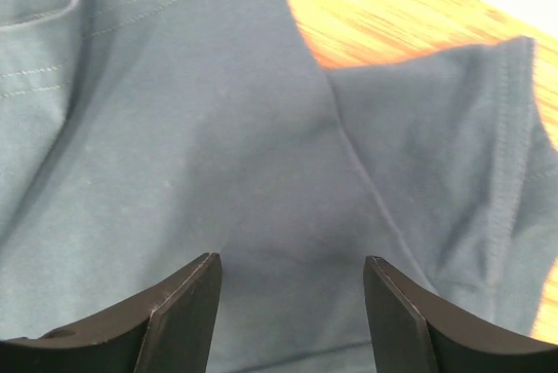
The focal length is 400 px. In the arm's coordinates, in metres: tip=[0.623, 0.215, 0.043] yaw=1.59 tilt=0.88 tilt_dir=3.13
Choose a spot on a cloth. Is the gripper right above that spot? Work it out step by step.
Cloth: at (157, 120)
Spot straight below the gripper: (289, 260)
Error right in the image ≈ -0.052 m
Error up in the image ≈ 0.055 m
Image right, in the arm's axes = (cos(yaw), sin(yaw)) = (cos(1.59), sin(1.59)) = (-0.019, 1.000)
Image up, in the arm's axes = (-sin(yaw), cos(yaw)) = (-1.000, -0.019)
Move = error right × image right + error up × image up = -0.052 × (-0.019, 1.000) + 0.055 × (-1.000, -0.019) = (-0.054, -0.053) m
New position = tip + move = (0.623, 0.215) + (-0.054, -0.053) = (0.569, 0.162) m
Distance to move = √((-0.054)² + (-0.053)²) = 0.076 m
Lined up (within 0.02 m)? 0.076 ≥ 0.02, so no
